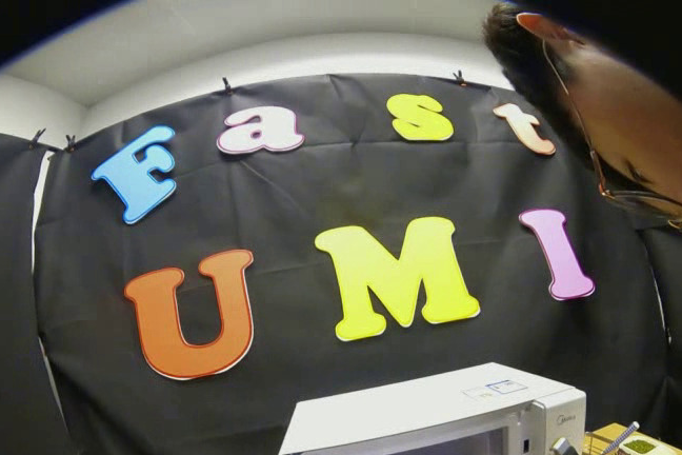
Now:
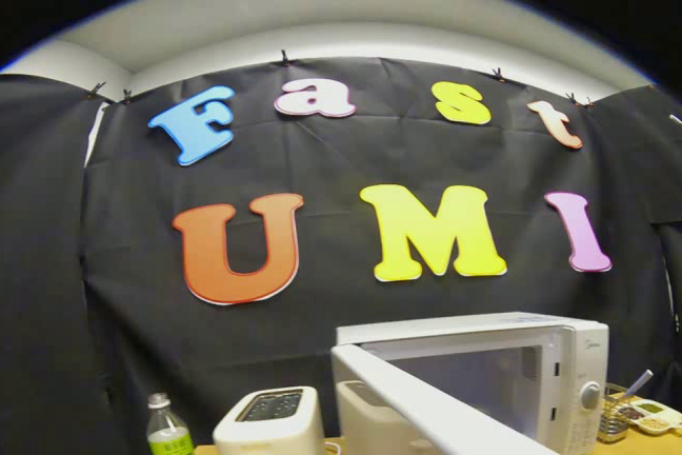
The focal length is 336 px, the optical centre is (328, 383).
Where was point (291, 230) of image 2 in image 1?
[242, 293]
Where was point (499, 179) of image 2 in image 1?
[466, 203]
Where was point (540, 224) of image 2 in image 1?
[515, 251]
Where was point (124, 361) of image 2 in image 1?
[99, 435]
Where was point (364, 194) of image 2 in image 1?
[319, 241]
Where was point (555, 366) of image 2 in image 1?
[524, 443]
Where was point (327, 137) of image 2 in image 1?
[275, 177]
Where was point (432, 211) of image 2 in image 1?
[394, 252]
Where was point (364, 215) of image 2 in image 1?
[321, 266]
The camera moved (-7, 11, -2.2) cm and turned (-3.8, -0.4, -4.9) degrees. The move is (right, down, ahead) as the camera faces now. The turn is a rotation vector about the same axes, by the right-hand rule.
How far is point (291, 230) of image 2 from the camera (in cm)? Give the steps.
Same point in image 1: (242, 293)
Lens distortion: too large to triangulate
Depth ~ 67.3 cm
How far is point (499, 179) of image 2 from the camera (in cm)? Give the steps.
Same point in image 1: (466, 203)
Lens distortion: too large to triangulate
Depth ~ 65.6 cm
